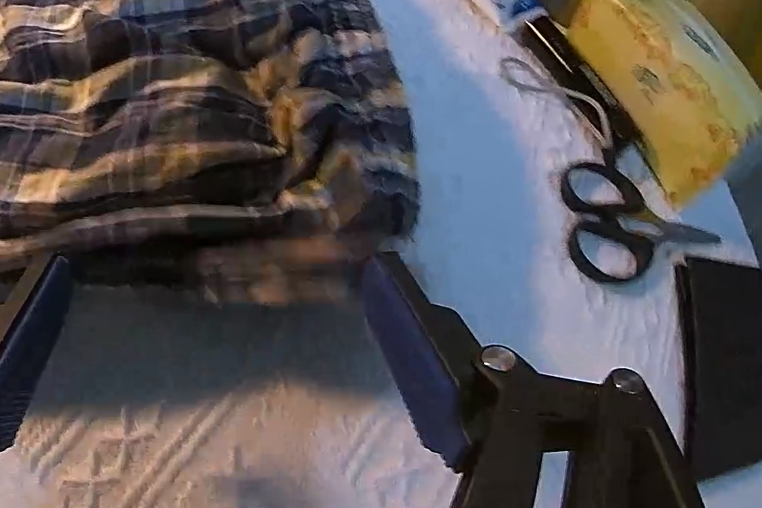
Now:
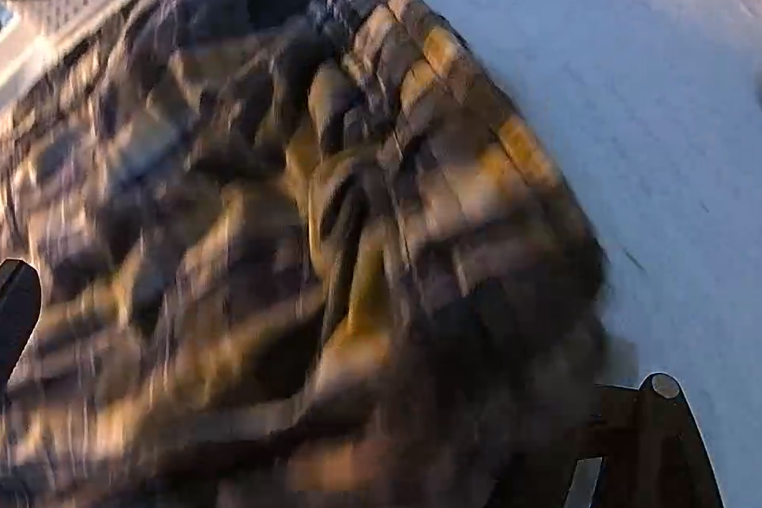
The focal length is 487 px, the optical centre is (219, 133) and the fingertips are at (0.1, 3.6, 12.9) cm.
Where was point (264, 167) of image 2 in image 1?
[242, 61]
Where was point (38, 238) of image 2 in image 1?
[15, 24]
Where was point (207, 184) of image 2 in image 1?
[192, 47]
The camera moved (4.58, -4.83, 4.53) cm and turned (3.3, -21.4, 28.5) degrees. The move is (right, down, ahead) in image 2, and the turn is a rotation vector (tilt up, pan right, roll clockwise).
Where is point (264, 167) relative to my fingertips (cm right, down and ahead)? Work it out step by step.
In image 1: (242, 61)
Lens distortion: small
Corrected for the turn = (242, 61) rotated by (-3.3, 21.4, -28.5) degrees = (393, 35)
Parallax in y = 35 - 167 = -132 px
Pixels from centre = 35 - 133 = -98 px
Depth = (focal length · move down - pixels from centre · move ahead) / parallax = (487 · (-4.83) - (-98) · 4.53) / (-132) = (-2352.21 - (-443.94)) / (-132) = -1908.27 / (-132) = 14.5 cm
Right of the camera = (x - centre x) · depth / focal length = (264 - 219) · 14.5 / 487 = 1.3 cm
Down from the camera = (y - centre y) · depth / focal length = (167 - 133) · 14.5 / 487 = 1.0 cm
Offset = (right, down, depth) - fingertips = (1.3, 1.0, 14.5) - (0.1, 3.6, 12.9) = (1.2, -2.6, 1.6) cm
Is that point where the fingertips would close? no
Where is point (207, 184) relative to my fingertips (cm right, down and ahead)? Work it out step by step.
In image 1: (192, 47)
Lens distortion: small
Corrected for the turn = (192, 47) rotated by (-3.3, 21.4, -28.5) degrees = (338, 51)
Parallax in y = 51 - 184 = -133 px
Pixels from centre = 51 - 133 = -82 px
Depth = (focal length · move down - pixels from centre · move ahead) / parallax = (487 · (-4.83) - (-82) · 4.53) / (-133) = (-2352.21 - (-371.46)) / (-133) = -1980.75 / (-133) = 14.9 cm
Right of the camera = (x - centre x) · depth / focal length = (207 - 219) · 14.9 / 487 = -0.4 cm
Down from the camera = (y - centre y) · depth / focal length = (184 - 133) · 14.9 / 487 = 1.6 cm
Offset = (right, down, depth) - fingertips = (-0.4, 1.6, 14.9) - (0.1, 3.6, 12.9) = (-0.5, -2.0, 2.0) cm
Is that point where the fingertips would close? no
